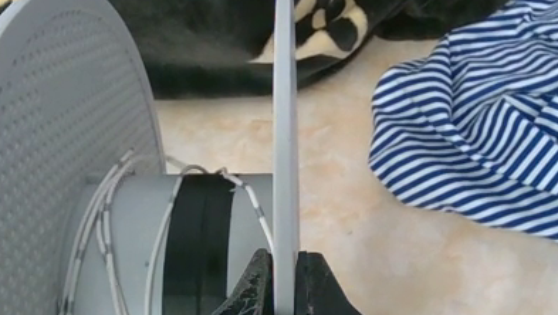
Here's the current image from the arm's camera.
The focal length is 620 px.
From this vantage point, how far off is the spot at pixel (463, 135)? The depth is 482 mm.
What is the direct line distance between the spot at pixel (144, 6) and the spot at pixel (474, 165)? It's about 281 mm.
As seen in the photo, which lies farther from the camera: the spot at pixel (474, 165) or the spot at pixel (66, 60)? The spot at pixel (474, 165) is the farther one.
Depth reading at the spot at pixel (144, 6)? Around 472 mm.
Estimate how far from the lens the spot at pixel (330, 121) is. 559 mm from the camera.
